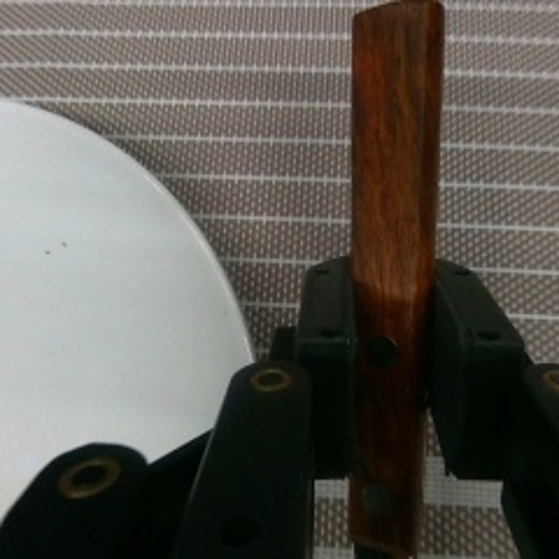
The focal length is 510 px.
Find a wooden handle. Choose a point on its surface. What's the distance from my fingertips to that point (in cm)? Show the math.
Where the fingertips would meet: at (376, 308), depth: about 11.2 cm
Wooden handle: at (397, 29), depth: about 8.0 cm
Ahead = object depth - fingertip depth = 8.0 - 11.2 = -3.2 cm
Right of the fingertips: about 0.1 cm
Down from the fingertips: about -4.6 cm
Total distance = sqrt(ahead^2 + right^2 + down^2) = sqrt((-3.2)^2 + 0.1^2 + (-4.6)^2) = 5.6 cm
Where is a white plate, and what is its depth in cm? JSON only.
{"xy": [45, 329], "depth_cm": 13.7}
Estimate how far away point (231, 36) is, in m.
0.164
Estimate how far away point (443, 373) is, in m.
0.083
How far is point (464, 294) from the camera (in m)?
0.088
